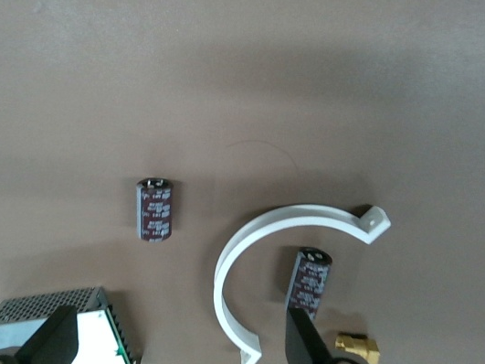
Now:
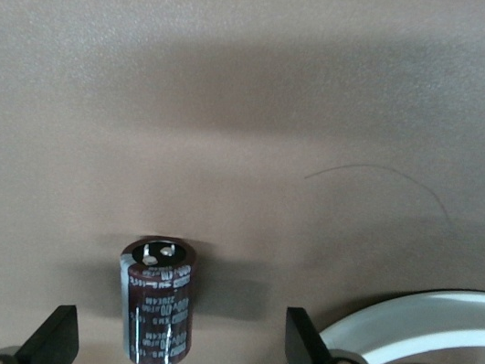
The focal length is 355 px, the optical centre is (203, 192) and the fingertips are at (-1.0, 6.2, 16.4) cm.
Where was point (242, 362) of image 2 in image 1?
[200, 243]
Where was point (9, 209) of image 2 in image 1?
[78, 164]
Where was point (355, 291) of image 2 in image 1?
[253, 206]
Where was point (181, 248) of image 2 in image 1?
[166, 182]
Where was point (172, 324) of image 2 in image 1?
[162, 217]
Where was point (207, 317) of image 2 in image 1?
[180, 220]
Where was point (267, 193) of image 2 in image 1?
[208, 154]
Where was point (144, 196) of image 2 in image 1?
[147, 157]
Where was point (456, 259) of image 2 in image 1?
[300, 188]
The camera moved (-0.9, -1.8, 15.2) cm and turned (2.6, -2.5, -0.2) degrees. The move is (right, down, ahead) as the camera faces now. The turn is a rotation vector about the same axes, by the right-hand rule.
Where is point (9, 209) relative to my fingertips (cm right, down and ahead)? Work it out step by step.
Same point in image 1: (78, 164)
Lens distortion: small
With the camera's turn undone = (78, 164) rotated by (-2.6, 2.5, 0.2) degrees = (96, 180)
Parallax in x = 96 − 9 = 87 px
Pixels from centre = 96 − 203 = -107 px
Depth = (focal length × move right − pixels from centre × move ahead) ÷ parallax = (355 × (-0.9) − (-107) × 15.2) ÷ 87 = (-319.5 − (-1626.4)) ÷ 87 = 1306.9 ÷ 87 = 15.0 cm
Right of the camera = (x − centre x) × depth ÷ focal length = (9 − 203) × 15.0 ÷ 355 = -8.2 cm
Down from the camera = (y − centre y) × depth ÷ focal length = (209 − 192) × 15.0 ÷ 355 = 0.7 cm
Offset = (right, down, depth) − fingertips = (-8.2, 0.7, 15.0) − (-1.0, 6.2, 16.4) = (-7.2, -5.5, -1.4) cm
Would closing now pinch that exact spot? no
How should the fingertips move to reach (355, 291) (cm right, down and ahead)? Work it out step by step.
Same point in image 1: (253, 206)
Lens distortion: small
With the camera's turn undone = (253, 206) rotated by (-2.6, 2.5, 0.2) degrees = (269, 223)
Parallax in x = 269 − 355 = -86 px
Pixels from centre = 269 − 203 = 66 px
Depth = (focal length × move right − pixels from centre × move ahead) ÷ parallax = (355 × (-0.9) − 66 × 15.2) ÷ (-86) = (-319.5 − 1003.2) ÷ (-86) = -1322.7 ÷ (-86) = 15.4 cm
Right of the camera = (x − centre x) × depth ÷ focal length = (355 − 203) × 15.4 ÷ 355 = 6.6 cm
Down from the camera = (y − centre y) × depth ÷ focal length = (291 − 192) × 15.4 ÷ 355 = 4.3 cm
Offset = (right, down, depth) − fingertips = (6.6, 4.3, 15.4) − (-1.0, 6.2, 16.4) = (7.6, -1.9, -1.0) cm
Would closing now pinch that exact spot? no
